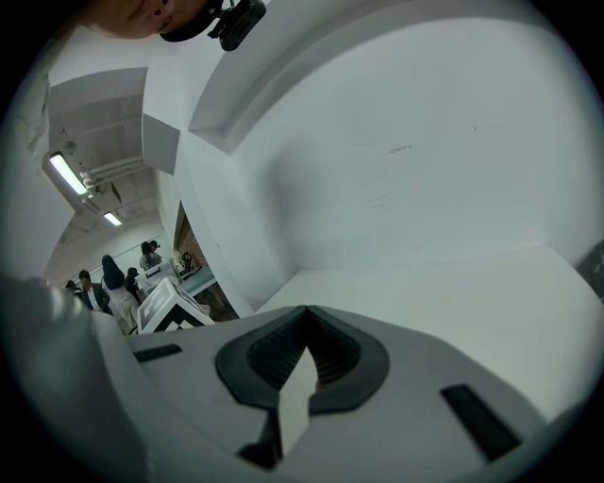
| depth of the spot at pixel (383, 208) | 31.1 cm |
| distance from camera to the spot at pixel (346, 155) | 30.6 cm |
| spatial distance the spot at pixel (346, 155) to the spot at pixel (362, 124) | 8.0 cm |
